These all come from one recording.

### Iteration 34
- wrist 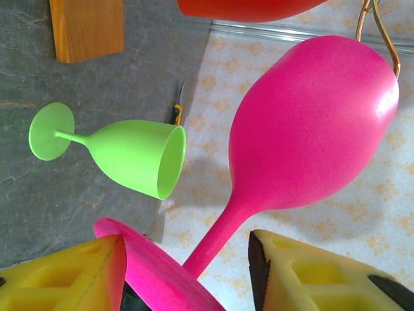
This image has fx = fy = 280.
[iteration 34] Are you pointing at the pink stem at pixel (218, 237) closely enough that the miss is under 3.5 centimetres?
yes

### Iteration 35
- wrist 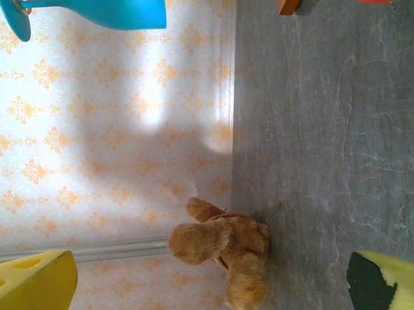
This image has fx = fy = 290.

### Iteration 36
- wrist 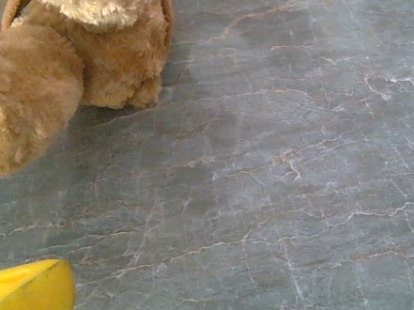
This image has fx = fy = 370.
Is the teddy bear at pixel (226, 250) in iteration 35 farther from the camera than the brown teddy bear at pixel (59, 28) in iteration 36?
yes
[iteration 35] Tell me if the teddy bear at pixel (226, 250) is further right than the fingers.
yes
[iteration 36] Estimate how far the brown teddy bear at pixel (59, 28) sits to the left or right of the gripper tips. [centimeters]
11.2 centimetres to the left
